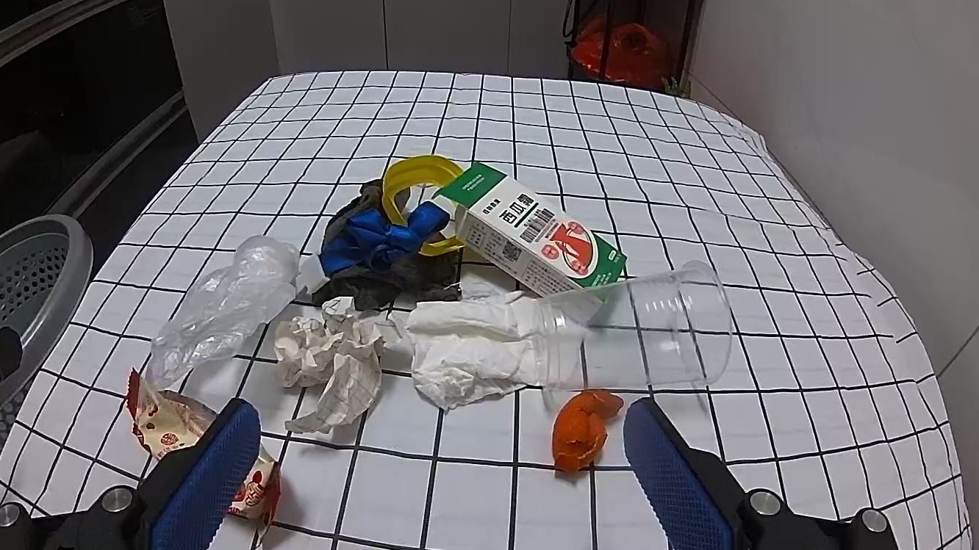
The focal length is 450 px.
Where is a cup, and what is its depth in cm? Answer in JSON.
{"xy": [605, 349], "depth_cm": 25.3}
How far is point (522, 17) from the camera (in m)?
1.084
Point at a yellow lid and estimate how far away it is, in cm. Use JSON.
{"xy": [421, 170], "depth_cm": 30.3}
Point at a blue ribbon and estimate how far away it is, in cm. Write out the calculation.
Pixel: (372, 243)
Edges: (381, 210), (388, 269)
Apparent size = √((388 - 381)² + (269 - 210)²) = 59 px
Physical size ≈ 3.4 cm
Distance = focal length · physical size / apparent size = 450 · 3.4 / 59 = 25.9 cm
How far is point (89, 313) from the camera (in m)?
0.277
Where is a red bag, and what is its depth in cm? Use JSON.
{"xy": [642, 57], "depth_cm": 80.3}
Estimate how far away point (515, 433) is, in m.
0.219
